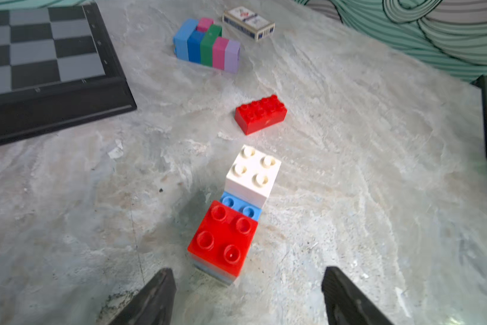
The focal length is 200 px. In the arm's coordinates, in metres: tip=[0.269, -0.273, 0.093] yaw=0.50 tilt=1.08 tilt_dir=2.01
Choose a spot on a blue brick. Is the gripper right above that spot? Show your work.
Blue brick: pixel (230, 200)
Going straight down, the gripper lands at: (235, 290)
Offset right in the image: about -0.009 m
Offset up in the image: about 0.050 m
Image right, in the arm's axes = (cos(yaw), sin(yaw)) = (cos(0.50), sin(0.50)) = (0.878, 0.479)
Image up, in the arm's axes = (-sin(yaw), cos(yaw)) = (-0.479, 0.878)
Move = offset right * image right + offset up * image up = -0.009 * (0.878, 0.479) + 0.050 * (-0.479, 0.878) = (-0.032, 0.040) m
Goal = tip + move = (0.269, -0.273) + (-0.032, 0.040) = (0.237, -0.233) m
Distance to move = sqrt((-0.032)^2 + 0.040^2) = 0.051 m
Lined up (within 0.02 m)? 0.051 >= 0.02, so no
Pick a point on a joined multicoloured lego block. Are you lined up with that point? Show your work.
Joined multicoloured lego block: pixel (201, 46)
Going straight down, the gripper lands at: (235, 290)
Offset right in the image: about -0.063 m
Offset up in the image: about 0.298 m
Image right, in the arm's axes = (cos(yaw), sin(yaw)) = (cos(0.50), sin(0.50)) = (0.878, 0.479)
Image up, in the arm's axes = (-sin(yaw), cos(yaw)) = (-0.479, 0.878)
Move = offset right * image right + offset up * image up = -0.063 * (0.878, 0.479) + 0.298 * (-0.479, 0.878) = (-0.198, 0.231) m
Goal = tip + move = (0.269, -0.273) + (-0.198, 0.231) = (0.071, -0.042) m
Distance to move = sqrt((-0.198)^2 + 0.231^2) = 0.304 m
Lined up (within 0.02 m)? 0.304 >= 0.02, so no
